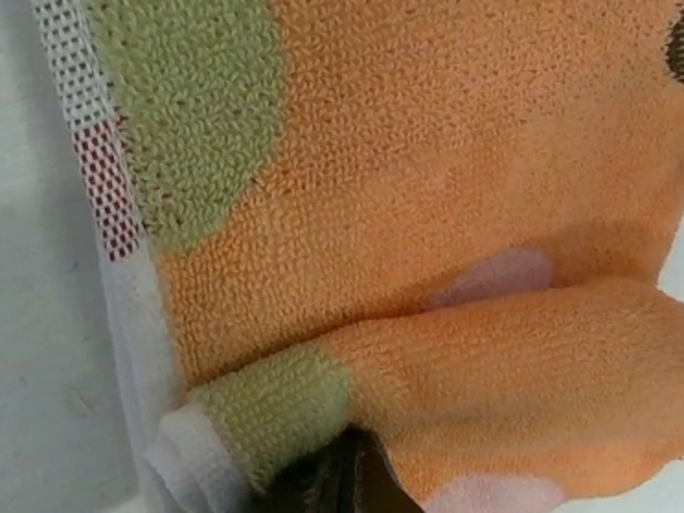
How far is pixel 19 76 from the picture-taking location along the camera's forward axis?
0.101 metres

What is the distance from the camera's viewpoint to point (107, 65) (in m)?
0.097

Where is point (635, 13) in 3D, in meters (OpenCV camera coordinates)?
(0.054, -0.045, 0.132)

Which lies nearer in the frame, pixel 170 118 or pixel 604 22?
pixel 170 118

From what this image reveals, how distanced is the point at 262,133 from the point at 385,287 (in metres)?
0.040

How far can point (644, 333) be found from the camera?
0.466 feet

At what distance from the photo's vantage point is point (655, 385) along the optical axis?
5.61 inches

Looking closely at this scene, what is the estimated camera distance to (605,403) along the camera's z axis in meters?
0.146

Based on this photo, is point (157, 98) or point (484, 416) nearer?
point (157, 98)

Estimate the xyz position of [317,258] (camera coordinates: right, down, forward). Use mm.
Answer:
(-4, 1, 124)

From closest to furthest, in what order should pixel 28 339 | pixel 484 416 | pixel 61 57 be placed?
pixel 61 57
pixel 28 339
pixel 484 416

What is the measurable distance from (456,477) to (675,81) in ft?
0.321

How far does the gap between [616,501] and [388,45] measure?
0.215 m

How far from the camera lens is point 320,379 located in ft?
0.398

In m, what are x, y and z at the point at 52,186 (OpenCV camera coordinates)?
(-0.042, -0.010, 0.109)

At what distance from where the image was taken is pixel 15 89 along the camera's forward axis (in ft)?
0.334

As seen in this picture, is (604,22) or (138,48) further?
(604,22)

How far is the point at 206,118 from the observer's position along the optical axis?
10.5cm

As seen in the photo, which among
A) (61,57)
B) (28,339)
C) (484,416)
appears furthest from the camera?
(484,416)

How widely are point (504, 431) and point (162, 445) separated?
70mm

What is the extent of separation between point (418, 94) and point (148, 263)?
51 mm

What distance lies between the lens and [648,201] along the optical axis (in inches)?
6.33
